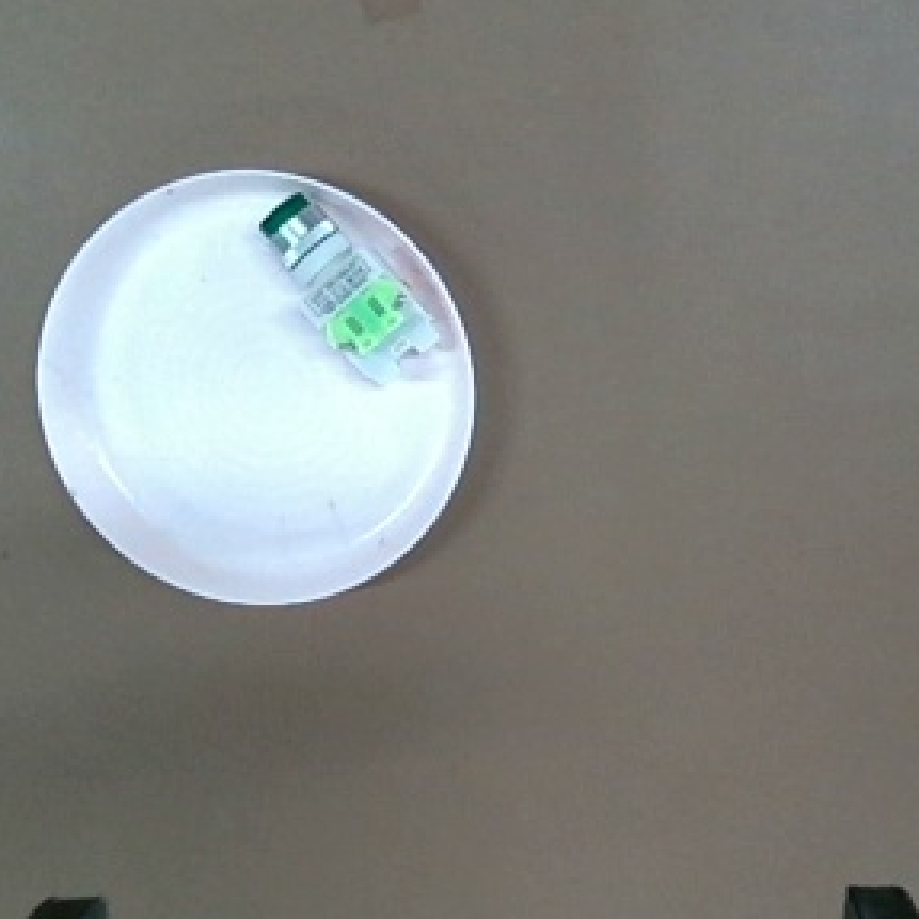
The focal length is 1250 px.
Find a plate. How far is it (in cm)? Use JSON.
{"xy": [222, 449], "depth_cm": 54.3}
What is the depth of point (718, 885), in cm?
57.6
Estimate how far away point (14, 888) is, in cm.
58.5
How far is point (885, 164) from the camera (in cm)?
51.7
